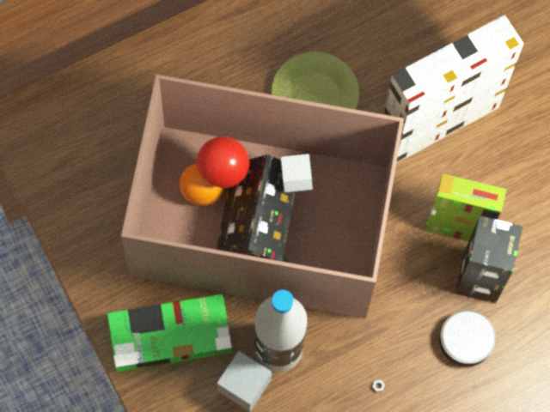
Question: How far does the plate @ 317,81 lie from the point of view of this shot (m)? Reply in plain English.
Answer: The plate @ 317,81 lies at roughly 3.02 m from the camera.

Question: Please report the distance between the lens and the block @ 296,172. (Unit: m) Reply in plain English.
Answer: The range from the camera to the block @ 296,172 is 2.84 m.

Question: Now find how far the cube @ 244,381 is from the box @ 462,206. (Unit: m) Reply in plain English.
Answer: The cube @ 244,381 lies at a distance from the box @ 462,206 of about 0.43 m.

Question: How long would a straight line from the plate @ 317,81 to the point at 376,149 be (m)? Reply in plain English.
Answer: From the plate @ 317,81 to the point at 376,149 it is 0.18 m.

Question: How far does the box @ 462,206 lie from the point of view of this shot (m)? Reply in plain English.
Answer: The box @ 462,206 has a depth from the camera of 2.79 m.

